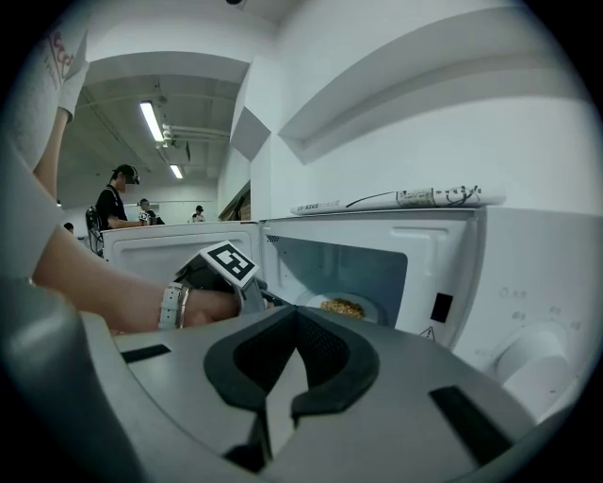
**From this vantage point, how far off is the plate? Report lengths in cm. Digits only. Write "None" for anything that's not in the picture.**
28.7

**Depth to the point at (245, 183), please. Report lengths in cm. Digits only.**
132.3

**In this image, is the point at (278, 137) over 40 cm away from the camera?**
yes

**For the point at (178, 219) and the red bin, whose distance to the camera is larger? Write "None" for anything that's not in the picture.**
None

